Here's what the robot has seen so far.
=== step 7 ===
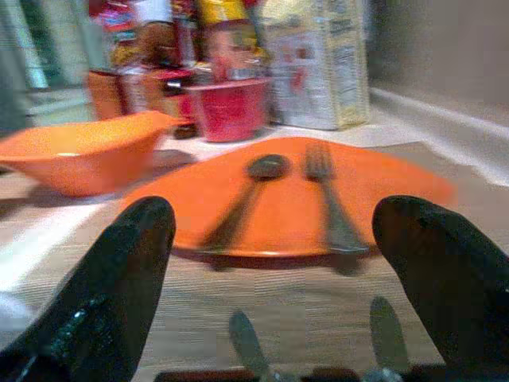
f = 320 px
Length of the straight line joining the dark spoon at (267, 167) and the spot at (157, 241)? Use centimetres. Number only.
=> 21.9
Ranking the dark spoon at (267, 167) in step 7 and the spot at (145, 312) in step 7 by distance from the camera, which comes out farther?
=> dark spoon at (267, 167) in step 7
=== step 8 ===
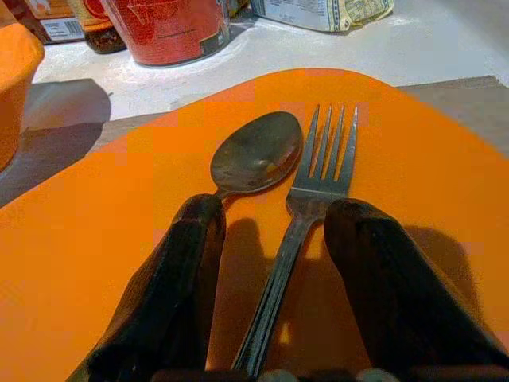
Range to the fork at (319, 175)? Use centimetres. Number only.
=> 13.6
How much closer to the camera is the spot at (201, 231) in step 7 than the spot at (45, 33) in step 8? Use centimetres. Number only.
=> 19.6
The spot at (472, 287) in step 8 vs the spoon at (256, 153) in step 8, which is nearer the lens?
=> spot at (472, 287) in step 8
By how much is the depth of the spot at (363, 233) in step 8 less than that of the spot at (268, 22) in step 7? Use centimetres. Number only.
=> 40.9
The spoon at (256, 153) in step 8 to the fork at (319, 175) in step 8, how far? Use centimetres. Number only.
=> 2.9
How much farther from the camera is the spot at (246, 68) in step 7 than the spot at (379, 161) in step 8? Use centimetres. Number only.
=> 30.1
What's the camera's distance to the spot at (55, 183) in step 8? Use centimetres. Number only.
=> 15.9
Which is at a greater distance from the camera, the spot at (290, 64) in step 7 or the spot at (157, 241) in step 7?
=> spot at (290, 64) in step 7
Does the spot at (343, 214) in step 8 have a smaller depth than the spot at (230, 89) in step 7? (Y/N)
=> Y.
